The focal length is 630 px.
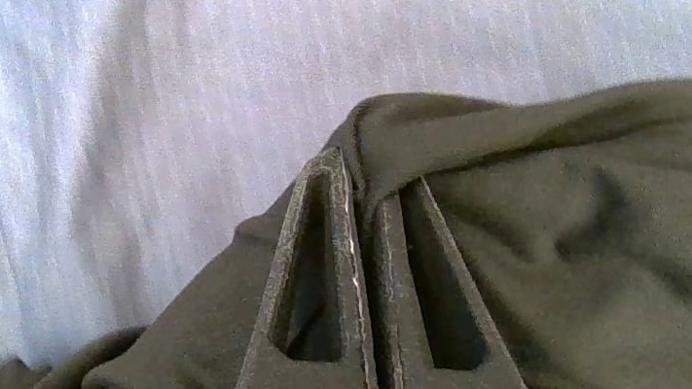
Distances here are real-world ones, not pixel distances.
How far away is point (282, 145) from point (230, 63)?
2.7cm

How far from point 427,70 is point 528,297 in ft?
0.233

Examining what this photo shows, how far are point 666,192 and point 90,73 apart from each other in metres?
0.163

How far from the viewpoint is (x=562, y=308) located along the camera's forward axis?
17.4 cm

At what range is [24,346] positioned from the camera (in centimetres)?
16.8

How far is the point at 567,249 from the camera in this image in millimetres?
178

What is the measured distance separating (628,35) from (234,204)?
0.431 ft

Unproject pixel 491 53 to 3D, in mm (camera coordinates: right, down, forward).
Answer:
(44, -42, 194)

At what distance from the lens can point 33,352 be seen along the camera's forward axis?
0.550 feet

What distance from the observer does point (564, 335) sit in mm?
173

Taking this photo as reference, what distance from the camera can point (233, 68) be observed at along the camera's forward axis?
0.576ft

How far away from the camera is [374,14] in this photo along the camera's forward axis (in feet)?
0.599

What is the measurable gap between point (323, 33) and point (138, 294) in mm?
90

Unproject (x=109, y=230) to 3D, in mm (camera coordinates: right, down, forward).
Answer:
(-67, 10, 173)

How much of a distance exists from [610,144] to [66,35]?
15.8 centimetres

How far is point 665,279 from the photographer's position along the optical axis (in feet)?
0.589

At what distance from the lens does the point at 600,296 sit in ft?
0.577

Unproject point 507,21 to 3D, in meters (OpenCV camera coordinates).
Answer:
(0.048, -0.052, 0.193)
